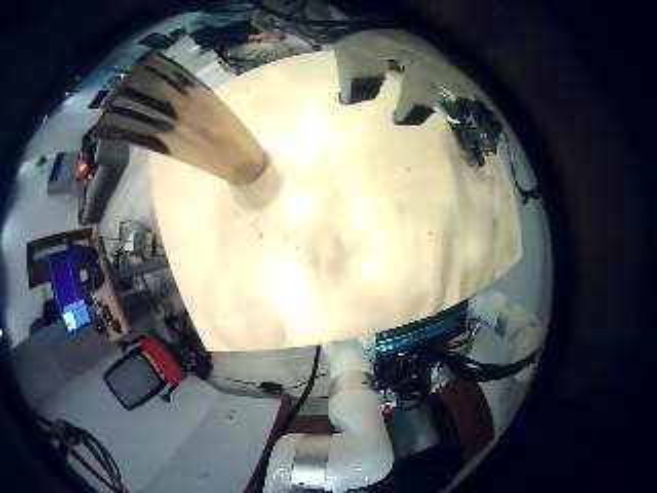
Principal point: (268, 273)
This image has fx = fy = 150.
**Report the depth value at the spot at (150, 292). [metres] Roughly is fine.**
approximately 1.60 m

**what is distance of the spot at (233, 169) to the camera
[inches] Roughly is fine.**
approximately 9 in

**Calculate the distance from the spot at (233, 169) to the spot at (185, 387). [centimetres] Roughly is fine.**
approximately 224 cm

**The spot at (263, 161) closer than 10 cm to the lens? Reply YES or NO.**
NO

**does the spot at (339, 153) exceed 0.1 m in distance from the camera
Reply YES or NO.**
YES

